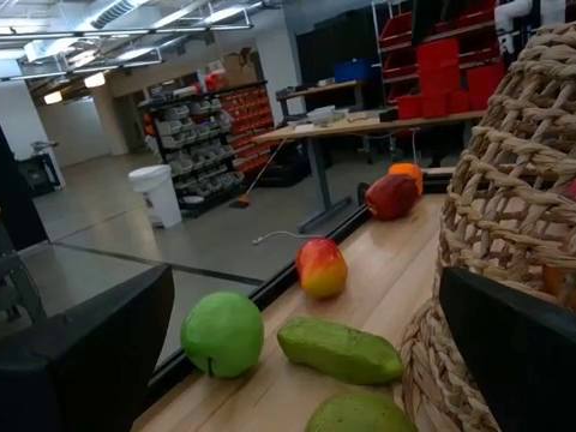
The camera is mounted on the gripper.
Q1. From the point of view of a person staring straight into this camera, is the basket seen at (574, 113) toward their right or left?
A1. Left

Q2. Annotating this image, I draw a line starting at the gripper and ending at the fruit seen at (222, 328). Does it head left or right?
A2. Left

Q3. A person stands in front of the camera, facing it. Which of their hands, left or right, is farther from the basket seen at (574, 113)?
A3. Right

